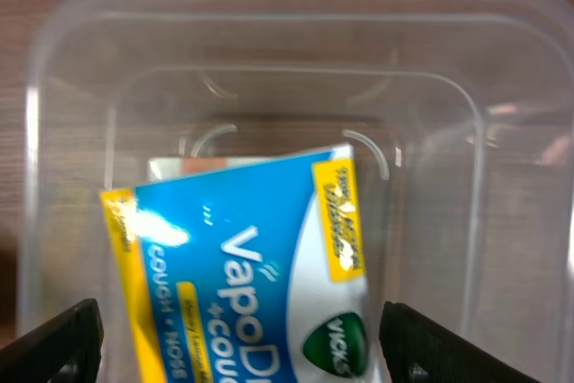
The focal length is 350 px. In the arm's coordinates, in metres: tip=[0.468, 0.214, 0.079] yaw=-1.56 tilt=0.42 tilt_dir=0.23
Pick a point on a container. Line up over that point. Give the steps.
Container: at (440, 81)
Where the gripper would land: (253, 301)
Gap right in the image ≈ 0.086 m
Gap up in the image ≈ 0.088 m
Image right, in the arm's axes = (cos(yaw), sin(yaw)) = (cos(-1.56), sin(-1.56)) = (0.011, -1.000)
Image up, in the arm's axes = (-sin(yaw), cos(yaw)) = (1.000, 0.011)
Move = gap right × image right + gap up × image up = 0.086 × (0.011, -1.000) + 0.088 × (1.000, 0.011) = (0.089, -0.085) m
New position = tip + move = (0.468, 0.214) + (0.089, -0.085) = (0.557, 0.129) m
Length of the move = √(0.089² + (-0.085)²) = 0.123 m
Lined up already (within 0.02 m)? 0.123 ≥ 0.02, so no
